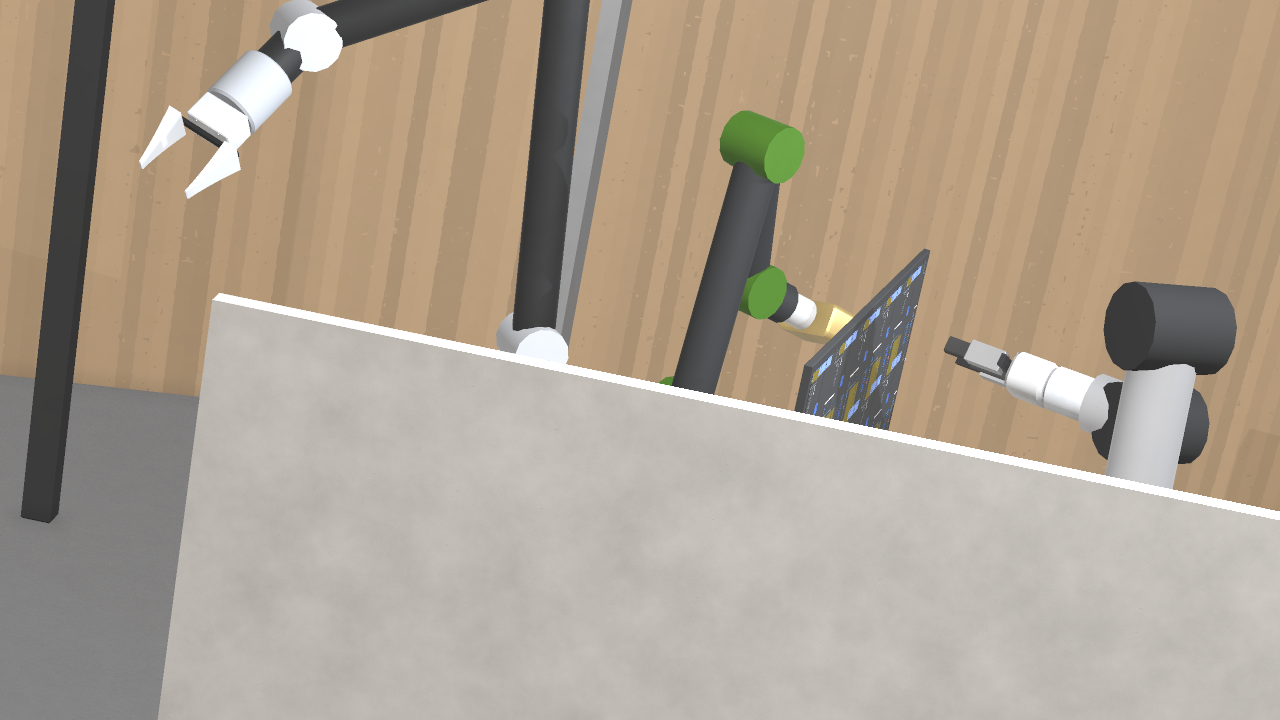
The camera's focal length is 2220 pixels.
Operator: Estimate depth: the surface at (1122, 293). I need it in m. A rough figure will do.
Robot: 2.2
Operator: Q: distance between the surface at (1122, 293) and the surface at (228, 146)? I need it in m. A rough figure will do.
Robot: 1.1
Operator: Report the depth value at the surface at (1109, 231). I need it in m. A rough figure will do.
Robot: 5.8
